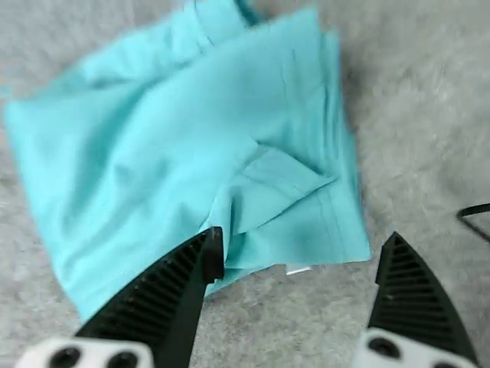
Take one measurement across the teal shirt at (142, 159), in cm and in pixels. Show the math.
Physical span ≈ 19.5 cm
Opposite edges: (24, 185), (345, 116)
Span in pixels = √((345 - 24)² + (185 - 116)²) = 328 px
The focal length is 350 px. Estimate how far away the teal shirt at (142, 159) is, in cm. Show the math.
Depth = focal length × physical span / span in pixels = 350 × 19.5 / 328 = 20.8 cm
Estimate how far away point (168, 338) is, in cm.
8.2
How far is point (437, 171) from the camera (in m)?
0.214
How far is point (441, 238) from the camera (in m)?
0.217
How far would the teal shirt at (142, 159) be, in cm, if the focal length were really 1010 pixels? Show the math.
Depth = focal length × physical span / span in pixels = 1010 × 19.5 / 328 = 60.0 cm
